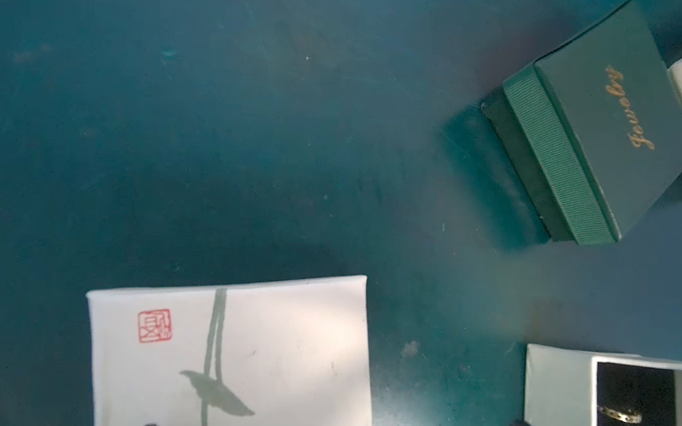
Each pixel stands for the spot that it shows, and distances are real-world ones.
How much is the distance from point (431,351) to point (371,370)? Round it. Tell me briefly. The estimated distance from point (371,370) to point (431,351) is 3 cm.
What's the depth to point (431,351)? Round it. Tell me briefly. The scene depth at point (431,351) is 15 cm.
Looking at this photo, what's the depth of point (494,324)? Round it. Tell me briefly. The distance from the camera to point (494,324) is 17 cm.
